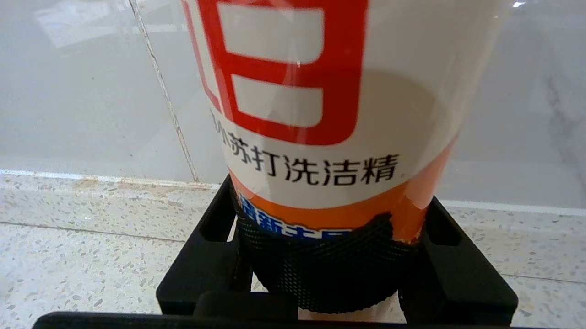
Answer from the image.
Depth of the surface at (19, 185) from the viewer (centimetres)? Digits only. 22.2
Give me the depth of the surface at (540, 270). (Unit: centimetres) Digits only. 18.2
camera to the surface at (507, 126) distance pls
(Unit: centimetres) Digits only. 15.5
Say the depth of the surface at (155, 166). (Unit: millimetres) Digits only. 205
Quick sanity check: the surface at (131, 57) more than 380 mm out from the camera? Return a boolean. false
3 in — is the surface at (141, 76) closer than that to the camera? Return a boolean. false
